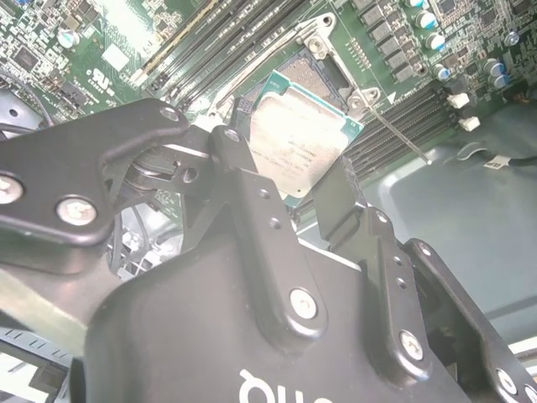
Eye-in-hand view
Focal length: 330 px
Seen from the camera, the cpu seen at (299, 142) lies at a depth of 5.8 inches.
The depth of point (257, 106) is 5.4 inches.
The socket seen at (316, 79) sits 8.5 inches from the camera.
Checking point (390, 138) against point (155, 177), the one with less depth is point (155, 177).
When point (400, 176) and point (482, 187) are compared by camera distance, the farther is point (400, 176).
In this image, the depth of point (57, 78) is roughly 8.6 inches.
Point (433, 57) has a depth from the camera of 8.2 inches.
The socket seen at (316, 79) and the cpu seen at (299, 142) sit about 3.4 inches from each other.
